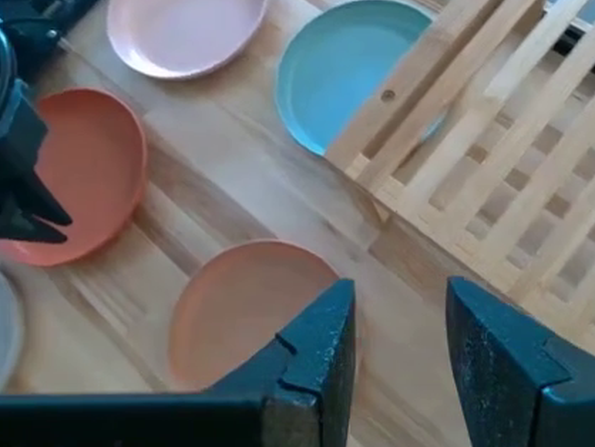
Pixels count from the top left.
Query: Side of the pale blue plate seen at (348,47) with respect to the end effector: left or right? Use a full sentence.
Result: Aligning the TCP with the pale blue plate seen at (348,47) requires a shift to the left.
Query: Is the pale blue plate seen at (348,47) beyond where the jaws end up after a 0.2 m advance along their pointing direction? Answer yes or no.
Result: yes
